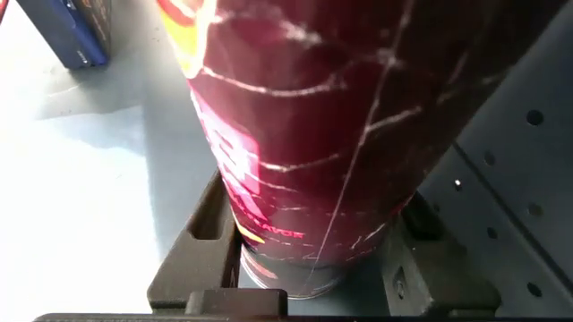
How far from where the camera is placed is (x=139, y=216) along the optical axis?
0.608ft

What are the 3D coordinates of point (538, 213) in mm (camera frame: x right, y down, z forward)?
(97, 20, 111)

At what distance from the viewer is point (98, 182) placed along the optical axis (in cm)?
19.5

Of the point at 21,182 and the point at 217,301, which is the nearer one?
the point at 217,301

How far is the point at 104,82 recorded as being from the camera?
24.2cm

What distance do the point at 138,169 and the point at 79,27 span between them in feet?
0.406

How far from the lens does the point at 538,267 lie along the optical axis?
0.115 m

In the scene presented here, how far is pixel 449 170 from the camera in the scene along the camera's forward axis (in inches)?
5.89

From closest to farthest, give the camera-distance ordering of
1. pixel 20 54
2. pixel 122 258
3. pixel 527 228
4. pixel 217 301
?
pixel 217 301 < pixel 527 228 < pixel 122 258 < pixel 20 54

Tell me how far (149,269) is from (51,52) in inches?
8.94

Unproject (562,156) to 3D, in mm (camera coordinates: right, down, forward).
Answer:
(94, -1, 98)

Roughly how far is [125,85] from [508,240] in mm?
273

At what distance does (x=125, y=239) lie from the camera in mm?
178

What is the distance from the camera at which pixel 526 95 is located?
0.103 metres

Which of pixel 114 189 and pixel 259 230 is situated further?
pixel 114 189

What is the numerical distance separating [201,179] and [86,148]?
89mm

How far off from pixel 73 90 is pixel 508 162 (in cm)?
29.4

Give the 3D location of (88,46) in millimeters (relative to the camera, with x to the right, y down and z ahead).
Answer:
(-159, -92, 235)

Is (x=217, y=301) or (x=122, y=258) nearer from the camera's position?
(x=217, y=301)

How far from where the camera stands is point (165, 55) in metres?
0.261

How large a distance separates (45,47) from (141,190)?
188 millimetres

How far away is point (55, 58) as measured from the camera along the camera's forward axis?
25.7cm

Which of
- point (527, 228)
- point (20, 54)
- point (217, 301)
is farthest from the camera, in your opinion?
point (20, 54)
